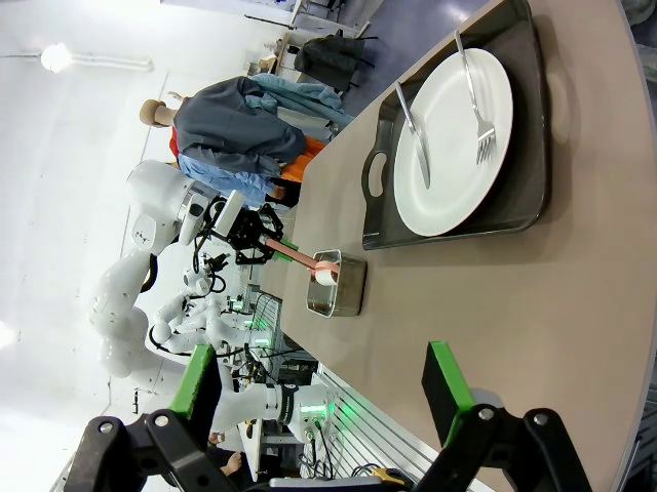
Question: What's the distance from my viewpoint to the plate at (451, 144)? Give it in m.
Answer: 0.46m

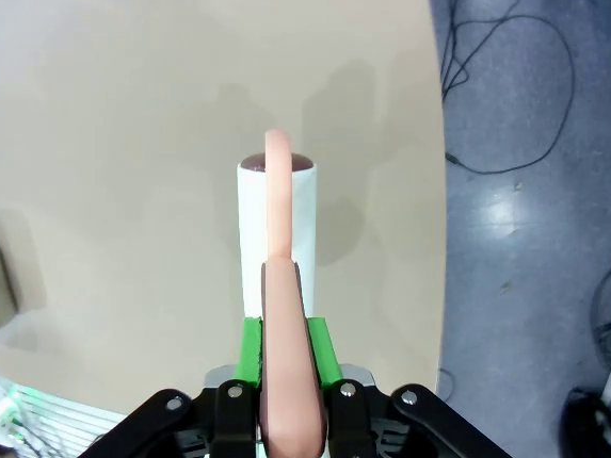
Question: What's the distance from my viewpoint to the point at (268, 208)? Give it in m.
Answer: 0.19m

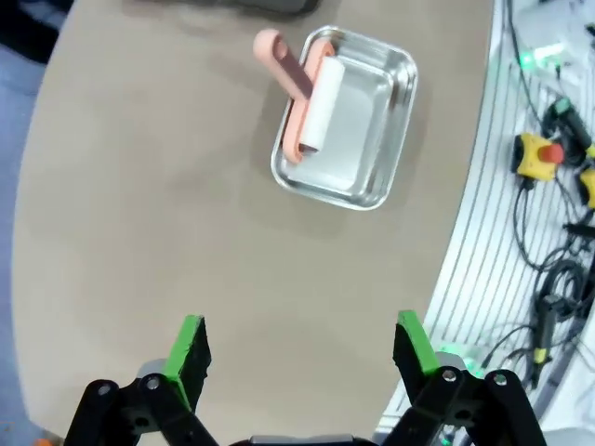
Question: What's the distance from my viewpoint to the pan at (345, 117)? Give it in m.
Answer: 0.38m

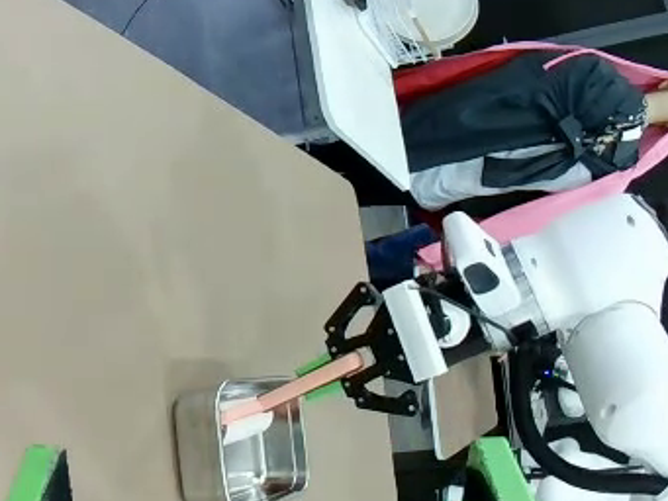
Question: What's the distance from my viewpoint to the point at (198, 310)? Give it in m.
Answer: 0.71m

